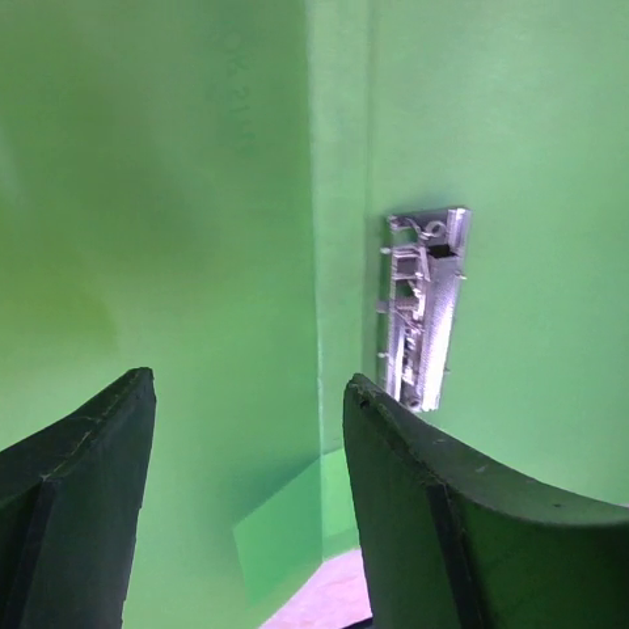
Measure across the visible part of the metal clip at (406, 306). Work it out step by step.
Actual size ~ 3.1 cm
Edge pixels: (379, 304), (454, 310)
Size in the image = sqrt((454 - 379)**2 + (310 - 304)**2) = 75 px
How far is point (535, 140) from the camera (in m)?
0.193
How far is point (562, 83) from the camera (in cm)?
18.3
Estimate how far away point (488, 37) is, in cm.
16.6
